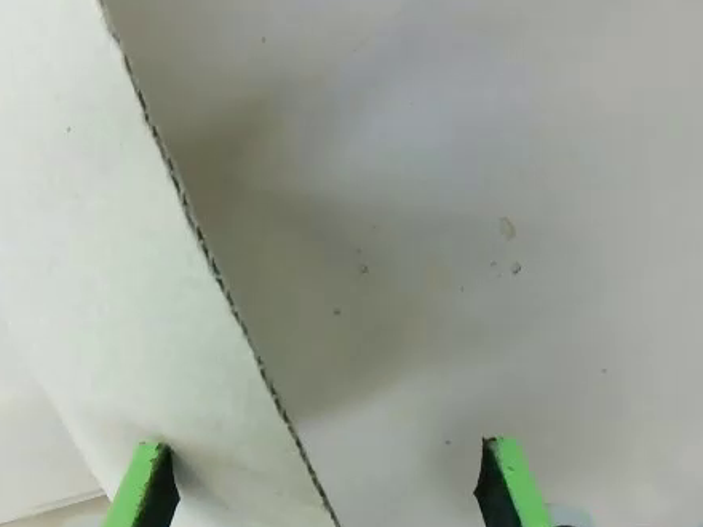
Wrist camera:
The camera sees the spot at [475, 277] at a depth of 291 mm.
The vector from the spot at [475, 277] to the spot at [526, 388] has a length of 74 mm.
Of the spot at [526, 388] and the spot at [526, 40], the camera is closer to the spot at [526, 40].
